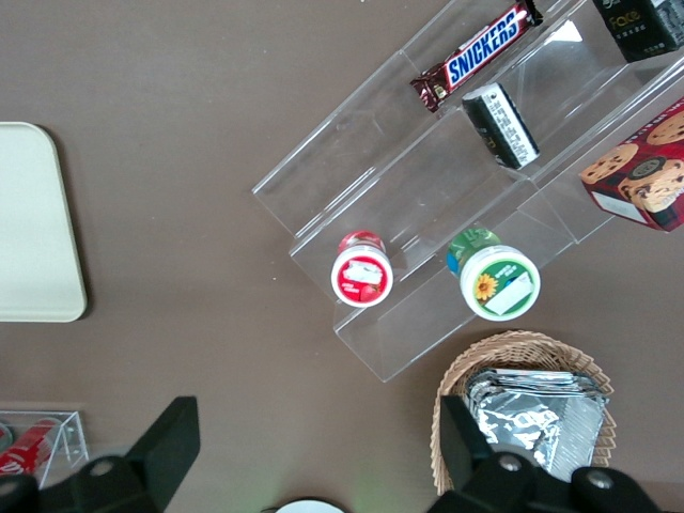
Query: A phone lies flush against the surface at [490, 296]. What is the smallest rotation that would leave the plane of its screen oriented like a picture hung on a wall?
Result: About 82 degrees
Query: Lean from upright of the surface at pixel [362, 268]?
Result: About 87 degrees
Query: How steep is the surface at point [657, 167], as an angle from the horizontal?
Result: About 86 degrees
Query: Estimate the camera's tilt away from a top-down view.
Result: About 17 degrees
